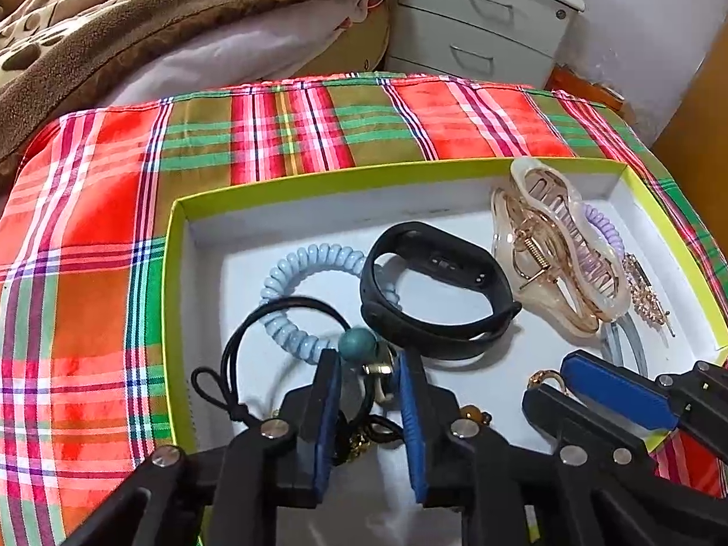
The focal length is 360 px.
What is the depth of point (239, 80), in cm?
38.6
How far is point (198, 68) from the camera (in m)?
0.326
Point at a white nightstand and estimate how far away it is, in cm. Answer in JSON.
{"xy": [471, 15], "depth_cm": 63.1}
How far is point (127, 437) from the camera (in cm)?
10.4
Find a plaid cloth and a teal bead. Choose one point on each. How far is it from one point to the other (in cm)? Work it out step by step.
Plaid cloth: at (65, 372), depth ≈ 10.8 cm
Teal bead: at (358, 345), depth ≈ 13.1 cm
Difference across the image ≈ 12.7 cm
Depth difference = 13.1 − 10.8 = 2.3 cm
Total distance = √(difference across the image² + depth difference²) = √(12.7² + 2.3²) = 12.9 cm
